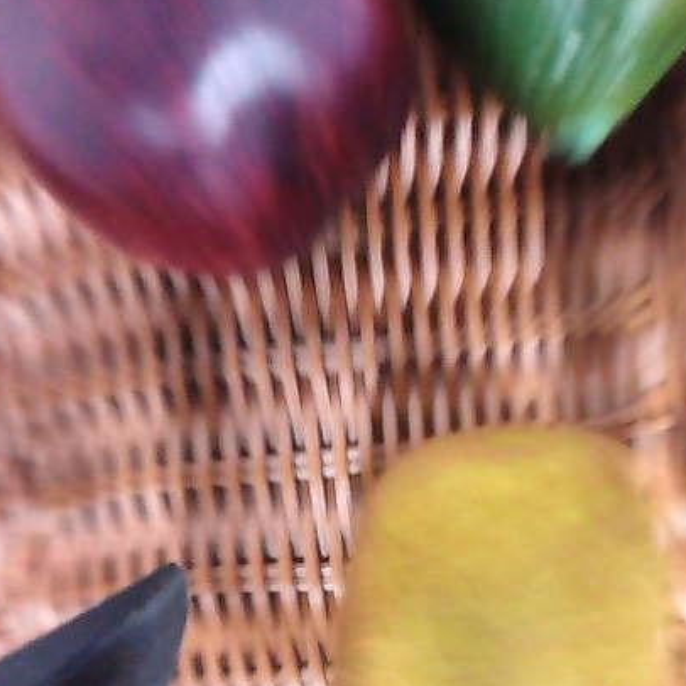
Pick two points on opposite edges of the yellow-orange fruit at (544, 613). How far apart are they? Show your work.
Actual size ≈ 5.3 cm
Edges: (338, 613), (673, 613)
Apparent size = 673 − 338 = 335 px
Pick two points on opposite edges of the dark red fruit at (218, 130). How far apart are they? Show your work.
Actual size ≈ 5.4 cm
Edges: (5, 130), (399, 130)
Apparent size = 399 − 5 = 394 px
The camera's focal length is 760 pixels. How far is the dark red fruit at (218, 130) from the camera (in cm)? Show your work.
Distance from the camera = focal length × actual size / apparent size = 760 × 5.4 / 394 = 10.4 cm
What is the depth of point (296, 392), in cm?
15.4
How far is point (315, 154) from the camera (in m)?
0.11
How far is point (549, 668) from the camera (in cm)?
11.0
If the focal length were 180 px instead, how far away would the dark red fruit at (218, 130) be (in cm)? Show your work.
Distance from the camera = focal length × actual size / apparent size = 180 × 5.4 / 394 = 2.5 cm
